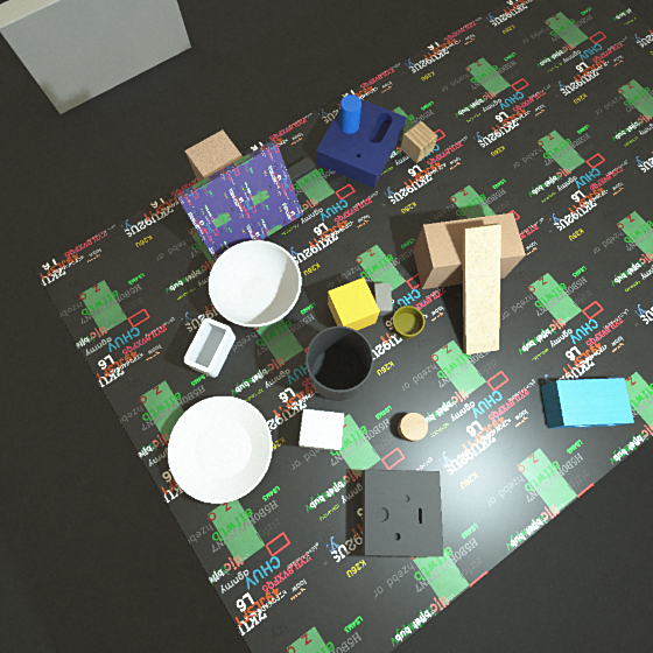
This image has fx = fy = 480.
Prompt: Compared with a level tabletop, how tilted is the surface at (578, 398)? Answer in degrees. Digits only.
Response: 0

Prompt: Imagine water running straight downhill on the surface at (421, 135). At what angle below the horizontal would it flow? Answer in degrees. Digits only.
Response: 0

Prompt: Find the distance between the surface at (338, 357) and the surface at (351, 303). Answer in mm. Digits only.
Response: 90

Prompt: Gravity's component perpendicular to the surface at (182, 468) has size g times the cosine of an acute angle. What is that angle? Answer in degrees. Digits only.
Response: 37

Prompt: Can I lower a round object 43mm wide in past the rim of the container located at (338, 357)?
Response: yes

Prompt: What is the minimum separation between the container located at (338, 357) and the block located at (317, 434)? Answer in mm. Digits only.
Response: 21

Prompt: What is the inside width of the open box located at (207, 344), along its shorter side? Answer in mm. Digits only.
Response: 33

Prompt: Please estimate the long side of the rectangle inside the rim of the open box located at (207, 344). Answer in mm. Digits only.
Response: 63

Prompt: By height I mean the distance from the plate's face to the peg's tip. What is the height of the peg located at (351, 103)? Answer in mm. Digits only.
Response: 52

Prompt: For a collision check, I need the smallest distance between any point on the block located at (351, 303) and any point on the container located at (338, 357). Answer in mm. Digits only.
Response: 16

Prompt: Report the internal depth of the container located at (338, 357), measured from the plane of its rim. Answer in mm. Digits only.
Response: 100

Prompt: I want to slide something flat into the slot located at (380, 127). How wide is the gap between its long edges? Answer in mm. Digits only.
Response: 27

